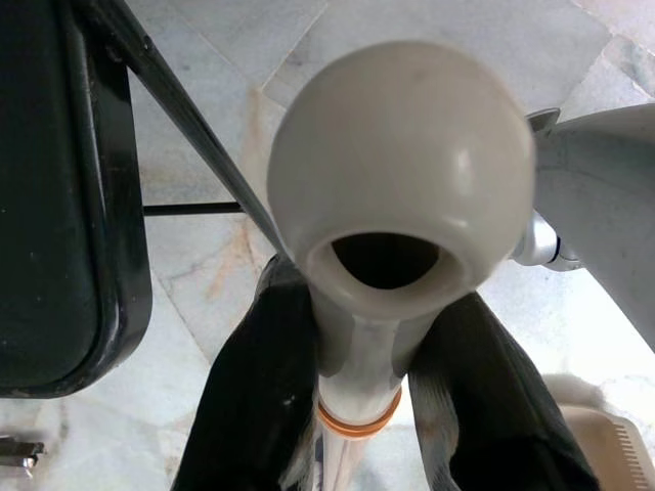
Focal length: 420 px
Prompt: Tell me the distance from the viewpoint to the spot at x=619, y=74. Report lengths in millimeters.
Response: 572 mm.

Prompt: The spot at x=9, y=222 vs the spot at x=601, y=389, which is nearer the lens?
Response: The spot at x=9, y=222.

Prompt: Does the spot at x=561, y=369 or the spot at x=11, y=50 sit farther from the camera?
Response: The spot at x=561, y=369.

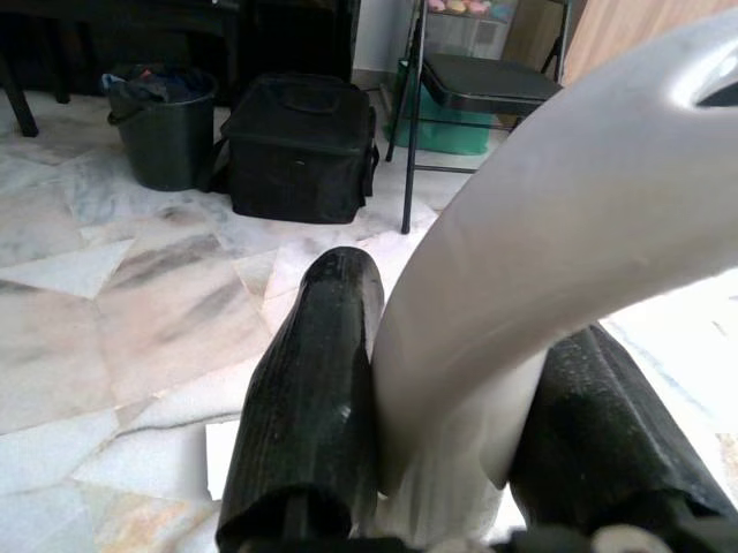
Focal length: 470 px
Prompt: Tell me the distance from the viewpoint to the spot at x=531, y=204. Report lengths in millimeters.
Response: 72 mm.

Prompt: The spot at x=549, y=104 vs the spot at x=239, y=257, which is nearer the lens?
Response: The spot at x=549, y=104.

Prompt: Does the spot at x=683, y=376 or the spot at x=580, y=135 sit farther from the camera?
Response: The spot at x=683, y=376.

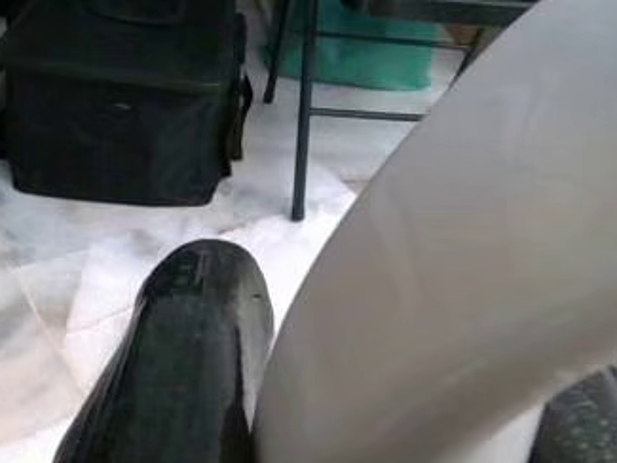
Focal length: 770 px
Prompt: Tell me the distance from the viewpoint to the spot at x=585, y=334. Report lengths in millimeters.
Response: 67 mm.

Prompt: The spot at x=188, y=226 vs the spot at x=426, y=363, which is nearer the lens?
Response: The spot at x=426, y=363.

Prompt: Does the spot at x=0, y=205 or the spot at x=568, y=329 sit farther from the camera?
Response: The spot at x=0, y=205.

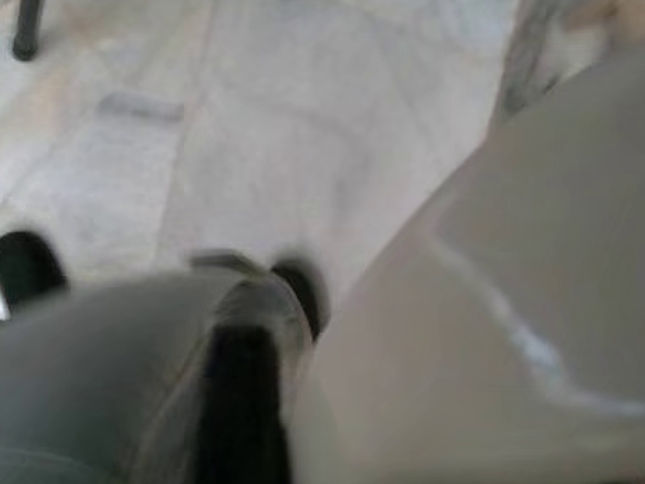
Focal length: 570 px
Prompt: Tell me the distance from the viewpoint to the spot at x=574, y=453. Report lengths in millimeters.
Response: 59 mm.

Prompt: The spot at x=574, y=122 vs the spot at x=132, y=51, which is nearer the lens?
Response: The spot at x=574, y=122.

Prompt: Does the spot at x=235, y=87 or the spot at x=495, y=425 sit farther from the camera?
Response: The spot at x=235, y=87.

